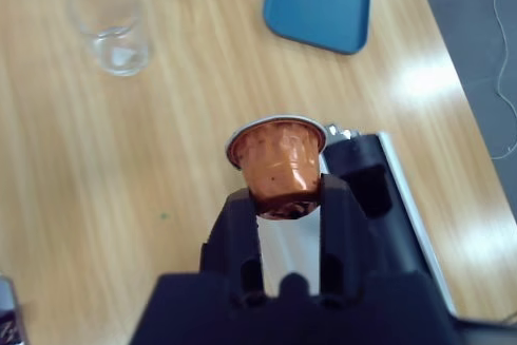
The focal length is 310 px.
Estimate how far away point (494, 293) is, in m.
0.489
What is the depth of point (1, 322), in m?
0.309
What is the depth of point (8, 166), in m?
0.356
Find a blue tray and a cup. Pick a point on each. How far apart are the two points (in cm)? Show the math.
Blue tray: pixel (317, 3), depth ≈ 50.0 cm
Cup: pixel (106, 12), depth ≈ 41.7 cm
Offset across the image ≈ 29.6 cm
Depth offset = 50.0 − 41.7 = 8.3 cm
Distance = √(offset across the image² + depth offset²) = √(29.6² + 8.3²) = 30.7 cm
